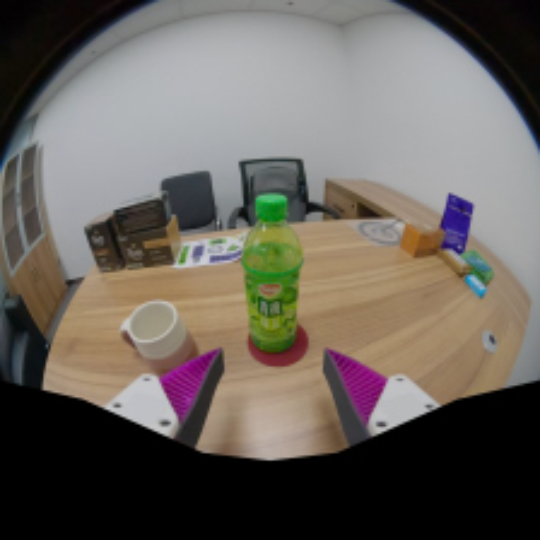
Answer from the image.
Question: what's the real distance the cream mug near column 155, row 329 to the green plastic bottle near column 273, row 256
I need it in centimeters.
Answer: 21 centimeters

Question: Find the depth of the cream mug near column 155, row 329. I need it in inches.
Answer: It's about 11 inches away.

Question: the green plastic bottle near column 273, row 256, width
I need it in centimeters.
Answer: Somewhere near 5 centimeters.

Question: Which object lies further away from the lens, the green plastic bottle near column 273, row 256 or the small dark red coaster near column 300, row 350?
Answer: The farther one is the small dark red coaster.

